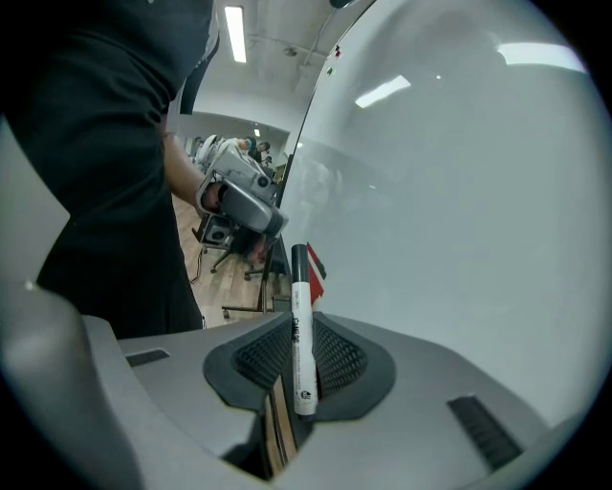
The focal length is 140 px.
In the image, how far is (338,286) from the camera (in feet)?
0.557

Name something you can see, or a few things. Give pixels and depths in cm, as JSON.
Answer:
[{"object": "black cap", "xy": [300, 263], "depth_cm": 12.6}]

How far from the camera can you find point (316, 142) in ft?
1.113

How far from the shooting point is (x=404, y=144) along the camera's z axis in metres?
0.104

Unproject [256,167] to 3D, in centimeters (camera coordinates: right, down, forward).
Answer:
(-8.3, -12.1, 21.4)

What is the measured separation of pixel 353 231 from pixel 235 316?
129.4 cm

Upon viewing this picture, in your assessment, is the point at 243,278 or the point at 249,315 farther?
the point at 243,278

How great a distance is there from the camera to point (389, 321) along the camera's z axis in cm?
9.9

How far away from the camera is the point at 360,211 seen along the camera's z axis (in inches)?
6.17

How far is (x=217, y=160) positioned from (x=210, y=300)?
1353 mm

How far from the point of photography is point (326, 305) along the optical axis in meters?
0.185

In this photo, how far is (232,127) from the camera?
251.0 centimetres

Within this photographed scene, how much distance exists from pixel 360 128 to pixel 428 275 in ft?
0.683

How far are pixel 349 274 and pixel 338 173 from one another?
0.517ft

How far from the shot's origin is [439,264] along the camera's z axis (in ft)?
0.243

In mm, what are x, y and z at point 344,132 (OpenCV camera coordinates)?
(64, -188, 210)

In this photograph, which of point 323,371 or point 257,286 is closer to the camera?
point 323,371

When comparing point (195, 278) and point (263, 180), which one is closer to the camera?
point (263, 180)
